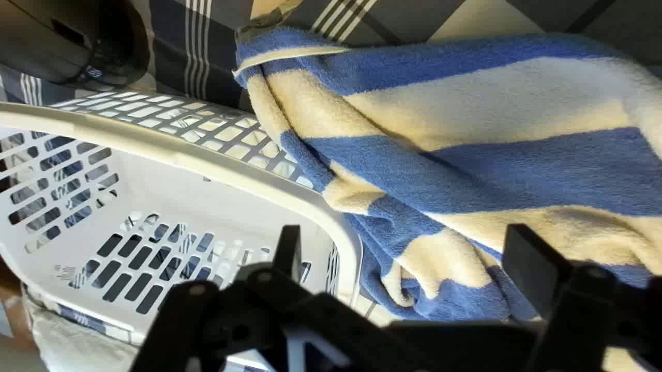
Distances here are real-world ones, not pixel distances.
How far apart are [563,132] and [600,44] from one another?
6.6 centimetres

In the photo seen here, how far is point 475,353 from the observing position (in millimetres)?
86

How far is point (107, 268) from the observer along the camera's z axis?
72.7 cm

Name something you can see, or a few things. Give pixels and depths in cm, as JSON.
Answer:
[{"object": "striped towel", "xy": [542, 165], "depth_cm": 29.8}]

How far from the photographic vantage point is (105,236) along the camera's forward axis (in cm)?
76.2

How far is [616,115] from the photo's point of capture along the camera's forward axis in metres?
0.278

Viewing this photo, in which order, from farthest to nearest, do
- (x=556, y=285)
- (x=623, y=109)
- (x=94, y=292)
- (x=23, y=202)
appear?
(x=94, y=292)
(x=23, y=202)
(x=623, y=109)
(x=556, y=285)

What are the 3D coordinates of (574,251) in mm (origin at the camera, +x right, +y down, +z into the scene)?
(180, 47, 285)

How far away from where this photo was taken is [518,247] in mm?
148

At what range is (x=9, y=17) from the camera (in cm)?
49.5

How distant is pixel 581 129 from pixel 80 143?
762 mm

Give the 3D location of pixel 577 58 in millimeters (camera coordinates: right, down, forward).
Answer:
(177, -95, 276)

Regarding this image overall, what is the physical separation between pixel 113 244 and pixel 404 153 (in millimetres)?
675

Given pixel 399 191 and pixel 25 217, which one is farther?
pixel 25 217

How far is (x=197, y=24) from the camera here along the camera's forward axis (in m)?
0.582

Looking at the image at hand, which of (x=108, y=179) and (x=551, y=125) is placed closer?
(x=551, y=125)

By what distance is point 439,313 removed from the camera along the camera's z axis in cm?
43.4

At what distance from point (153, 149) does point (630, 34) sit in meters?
0.472
